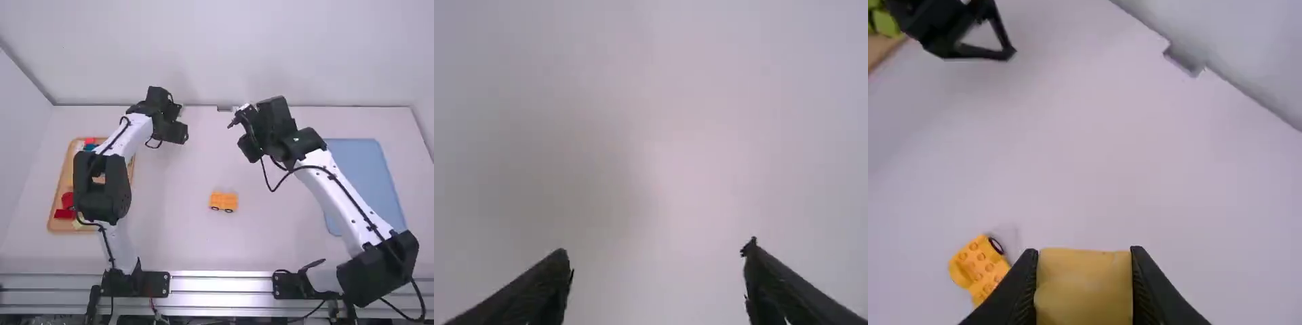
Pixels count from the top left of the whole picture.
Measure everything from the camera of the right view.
Measure the straight-line distance from the yellow block located at (1083, 291) to point (1055, 132). Measure in metres.
The distance is about 0.317 m.
Find the distance between the yellow block located at (1083, 291) and the camera. Measure in metres.
I'd say 0.083 m.
Is point (919, 227) nearer to the point the photo was taken from than point (1054, 75)? (Y/N)
Y
How far off is point (1055, 132) from whoever took this picture in metres?
0.385 m.
Depth to point (1001, 76), please. Measure in metres.
I'd say 0.404 m.
Let me know the depth of point (1254, 202). Measure in metres.
Roughly 0.372 m.
